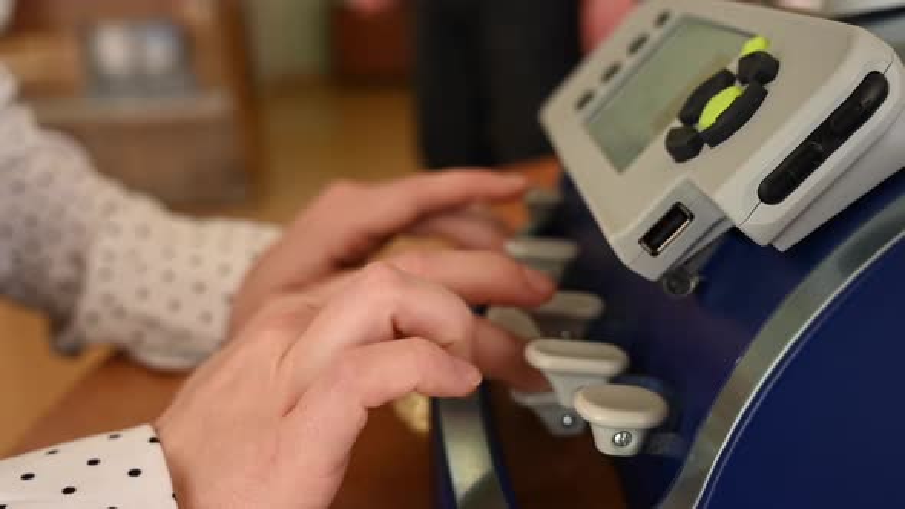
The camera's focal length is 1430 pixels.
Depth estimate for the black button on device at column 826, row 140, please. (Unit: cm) 30.8
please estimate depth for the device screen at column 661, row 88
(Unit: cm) 39.5
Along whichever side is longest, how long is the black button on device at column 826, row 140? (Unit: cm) 3.7
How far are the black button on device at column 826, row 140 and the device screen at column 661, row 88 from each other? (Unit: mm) 92
